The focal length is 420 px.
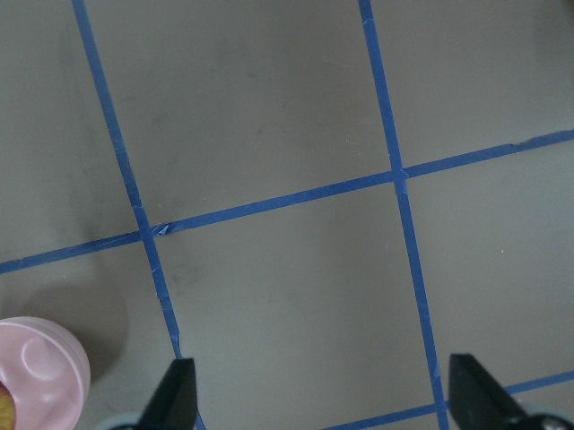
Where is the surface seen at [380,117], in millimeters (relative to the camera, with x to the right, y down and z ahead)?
(81, -86, 364)

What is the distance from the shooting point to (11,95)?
1.162ft

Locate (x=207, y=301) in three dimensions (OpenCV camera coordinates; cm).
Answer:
(-7.5, 7.9, 38.7)

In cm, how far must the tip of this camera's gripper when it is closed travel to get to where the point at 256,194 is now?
22.9

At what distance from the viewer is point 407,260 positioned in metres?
0.39

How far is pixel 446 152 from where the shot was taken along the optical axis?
0.37 metres

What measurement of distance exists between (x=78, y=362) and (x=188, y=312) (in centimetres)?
9.8

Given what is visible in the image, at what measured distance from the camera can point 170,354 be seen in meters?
0.40

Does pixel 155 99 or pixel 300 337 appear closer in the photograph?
pixel 155 99

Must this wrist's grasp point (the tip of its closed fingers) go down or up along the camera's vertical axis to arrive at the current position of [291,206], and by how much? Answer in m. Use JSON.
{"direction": "up", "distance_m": 0.067}

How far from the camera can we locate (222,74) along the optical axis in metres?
0.35

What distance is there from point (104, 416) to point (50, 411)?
2.06 inches

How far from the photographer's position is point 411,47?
35.5cm

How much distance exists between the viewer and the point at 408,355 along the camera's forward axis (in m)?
0.40

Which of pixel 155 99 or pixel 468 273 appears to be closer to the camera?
pixel 155 99

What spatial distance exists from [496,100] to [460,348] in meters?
0.23

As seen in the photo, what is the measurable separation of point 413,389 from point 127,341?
0.28 metres

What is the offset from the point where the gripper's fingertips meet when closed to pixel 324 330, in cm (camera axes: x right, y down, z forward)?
(2.2, 5.0, 23.3)

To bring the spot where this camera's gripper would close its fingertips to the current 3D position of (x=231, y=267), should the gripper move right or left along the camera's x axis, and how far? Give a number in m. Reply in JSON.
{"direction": "left", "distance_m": 0.064}

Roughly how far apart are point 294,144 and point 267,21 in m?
0.10

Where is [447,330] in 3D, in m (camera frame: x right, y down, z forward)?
(0.152, 0.109, 0.397)

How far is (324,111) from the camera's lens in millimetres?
362

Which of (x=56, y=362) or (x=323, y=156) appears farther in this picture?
(x=56, y=362)

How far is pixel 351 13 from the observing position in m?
0.35

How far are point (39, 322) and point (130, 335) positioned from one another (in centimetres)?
7.7
